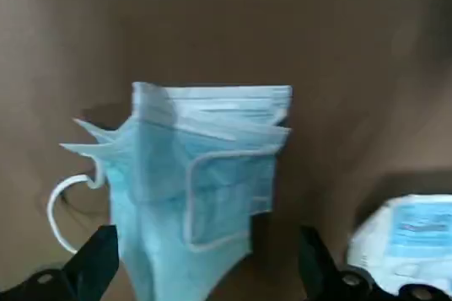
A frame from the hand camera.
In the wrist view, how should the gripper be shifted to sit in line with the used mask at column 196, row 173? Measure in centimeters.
0.9 to the left; 2.3 up
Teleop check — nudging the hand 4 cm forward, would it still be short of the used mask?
nope
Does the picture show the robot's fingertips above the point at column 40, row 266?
yep
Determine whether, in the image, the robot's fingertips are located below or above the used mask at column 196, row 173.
below
